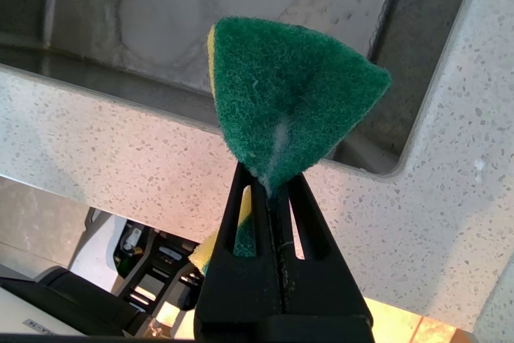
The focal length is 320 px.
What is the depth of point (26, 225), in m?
1.399
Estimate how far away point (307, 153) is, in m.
0.100
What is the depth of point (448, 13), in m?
0.239
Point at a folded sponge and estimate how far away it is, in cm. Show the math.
Pixel: (290, 92)
Edges: (229, 17), (337, 145)
Span in pixels = sqrt((337 - 229)^2 + (145 - 17)^2) = 167 px
True span ≈ 5.1 cm
Distance = focal length * true span / span in pixels = 320 * 5.1 / 167 = 9.8 cm
